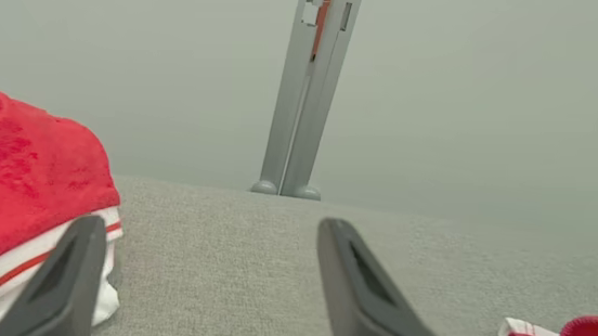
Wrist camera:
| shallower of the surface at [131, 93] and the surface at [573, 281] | The surface at [573, 281] |
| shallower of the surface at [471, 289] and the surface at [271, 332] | The surface at [271, 332] |
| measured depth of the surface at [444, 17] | 73.8 cm |
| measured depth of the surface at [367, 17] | 72.1 cm |
